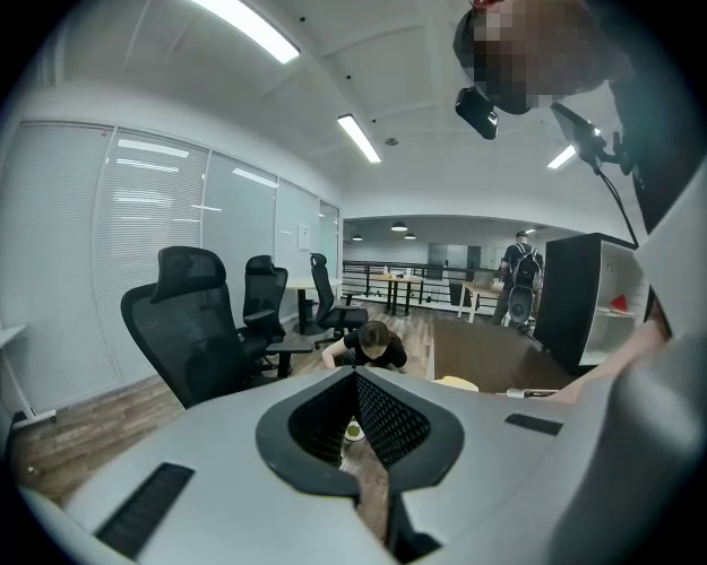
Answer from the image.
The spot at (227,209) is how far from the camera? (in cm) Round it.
170 centimetres from the camera.
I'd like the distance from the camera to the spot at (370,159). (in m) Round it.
Approximately 2.58 metres.
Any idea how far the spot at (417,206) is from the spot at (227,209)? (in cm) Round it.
351 centimetres or so.
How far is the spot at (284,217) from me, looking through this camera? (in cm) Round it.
Looks like 255 centimetres.
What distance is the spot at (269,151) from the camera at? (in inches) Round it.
Close to 81 inches.
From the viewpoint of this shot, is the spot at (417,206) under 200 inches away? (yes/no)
yes
